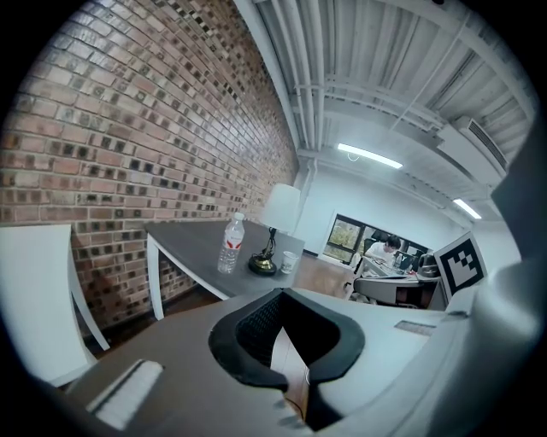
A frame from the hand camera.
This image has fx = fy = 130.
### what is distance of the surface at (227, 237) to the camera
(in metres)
0.41 metres

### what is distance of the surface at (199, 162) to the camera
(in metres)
0.75 metres

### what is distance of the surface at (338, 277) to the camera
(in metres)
2.58 metres

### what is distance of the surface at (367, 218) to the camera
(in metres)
3.04 metres

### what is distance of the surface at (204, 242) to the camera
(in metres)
0.61 metres

